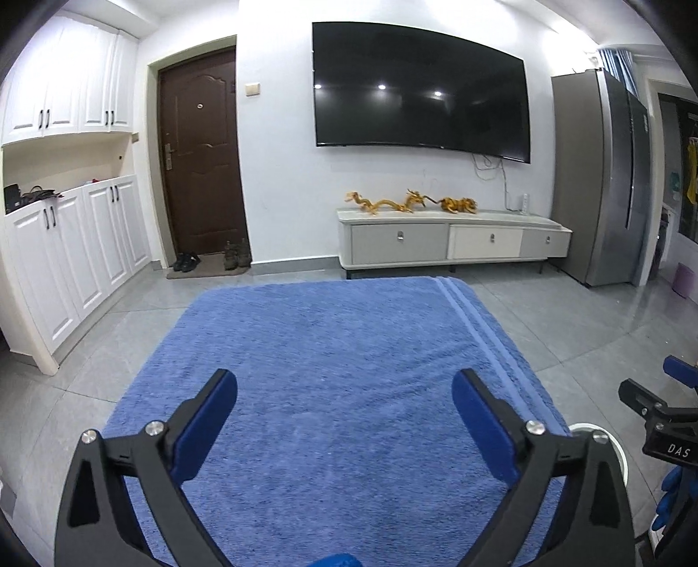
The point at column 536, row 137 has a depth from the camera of 153 cm.
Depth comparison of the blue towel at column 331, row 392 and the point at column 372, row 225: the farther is the point at column 372, row 225.
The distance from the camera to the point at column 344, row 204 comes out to 166 cm.
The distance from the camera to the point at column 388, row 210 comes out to 158 cm.
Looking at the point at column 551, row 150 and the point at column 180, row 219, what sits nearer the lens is the point at column 551, row 150.
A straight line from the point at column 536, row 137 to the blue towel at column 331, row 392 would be 236 cm long.
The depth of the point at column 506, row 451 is 6 cm.
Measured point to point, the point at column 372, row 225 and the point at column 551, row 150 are 178 cm apart.
